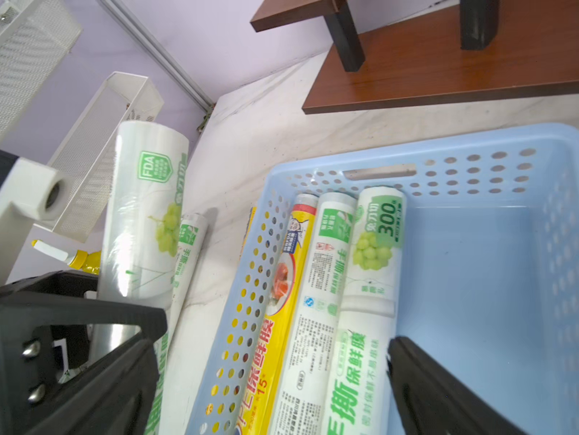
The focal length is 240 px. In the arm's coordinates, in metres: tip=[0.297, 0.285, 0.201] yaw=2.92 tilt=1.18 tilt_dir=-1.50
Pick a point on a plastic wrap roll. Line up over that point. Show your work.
Plastic wrap roll: pixel (145, 201)
Where the gripper would land: (375, 377)
Error right in the picture ≈ -0.078 m
Error up in the picture ≈ 0.084 m
Picture right, in the arm's axes = (cos(yaw), sin(yaw)) = (cos(2.92), sin(2.92)) = (-0.976, 0.220)
Picture up, in the arm's axes = (-sin(yaw), cos(yaw)) = (-0.220, -0.976)
Move = error right × picture right + error up × picture up = -0.078 × (-0.976, 0.220) + 0.084 × (-0.220, -0.976) = (0.058, -0.099) m
New position = tip + move = (0.297, 0.285) + (0.058, -0.099) = (0.355, 0.186) m
Distance to move = √(0.058² + (-0.099)²) = 0.115 m
Lined up before moving (within 0.02 m)? 0.115 ≥ 0.02, so no
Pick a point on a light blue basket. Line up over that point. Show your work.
Light blue basket: pixel (510, 304)
Where the gripper would land: (375, 377)
Error right in the picture ≈ 0.105 m
Error up in the picture ≈ 0.044 m
Picture right, in the arm's axes = (cos(yaw), sin(yaw)) = (cos(2.92), sin(2.92)) = (-0.976, 0.220)
Picture up, in the arm's axes = (-sin(yaw), cos(yaw)) = (-0.220, -0.976)
Move = error right × picture right + error up × picture up = 0.105 × (-0.976, 0.220) + 0.044 × (-0.220, -0.976) = (-0.112, -0.020) m
New position = tip + move = (0.297, 0.285) + (-0.112, -0.020) = (0.185, 0.265) m
Distance to move = √((-0.112)² + (-0.020)²) = 0.114 m
Lined up before moving (within 0.02 m)? 0.114 ≥ 0.02, so no
